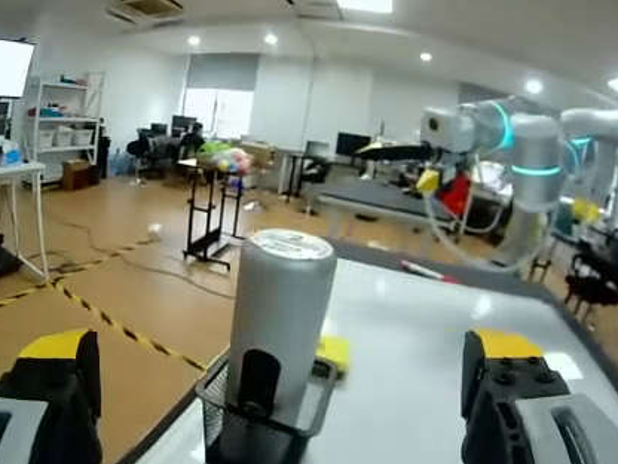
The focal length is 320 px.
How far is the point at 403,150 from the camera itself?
1.752ft

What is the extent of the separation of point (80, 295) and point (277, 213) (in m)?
3.001

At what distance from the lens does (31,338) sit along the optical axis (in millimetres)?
1002

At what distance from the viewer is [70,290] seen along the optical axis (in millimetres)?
1481

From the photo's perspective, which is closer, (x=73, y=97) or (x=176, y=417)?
(x=176, y=417)

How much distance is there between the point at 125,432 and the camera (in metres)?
0.823

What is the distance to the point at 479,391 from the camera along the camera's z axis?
0.070 m

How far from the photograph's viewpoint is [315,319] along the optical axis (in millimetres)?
157

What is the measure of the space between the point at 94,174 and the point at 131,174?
106.8 centimetres

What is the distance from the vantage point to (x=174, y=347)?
4.521 feet

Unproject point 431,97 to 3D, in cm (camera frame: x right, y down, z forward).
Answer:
(194.3, -202.8, 430.2)

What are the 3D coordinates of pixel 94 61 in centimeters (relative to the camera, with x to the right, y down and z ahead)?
(-324.4, -252.2, 342.5)

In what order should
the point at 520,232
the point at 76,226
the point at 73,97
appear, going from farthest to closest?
the point at 73,97 > the point at 76,226 > the point at 520,232

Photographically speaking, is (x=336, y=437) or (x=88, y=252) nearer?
(x=336, y=437)

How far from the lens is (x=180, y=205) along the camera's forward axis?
368.5cm

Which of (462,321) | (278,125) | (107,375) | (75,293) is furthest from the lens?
(278,125)

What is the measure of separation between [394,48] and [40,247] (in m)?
4.600

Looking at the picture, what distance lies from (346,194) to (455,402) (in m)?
1.494

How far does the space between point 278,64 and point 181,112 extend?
2.045 meters

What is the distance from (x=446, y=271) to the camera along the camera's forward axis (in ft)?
2.416

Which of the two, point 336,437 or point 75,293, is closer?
point 336,437

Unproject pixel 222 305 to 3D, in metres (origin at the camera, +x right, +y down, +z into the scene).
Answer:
(-0.526, 0.461, 1.852)

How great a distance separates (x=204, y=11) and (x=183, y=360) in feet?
13.287
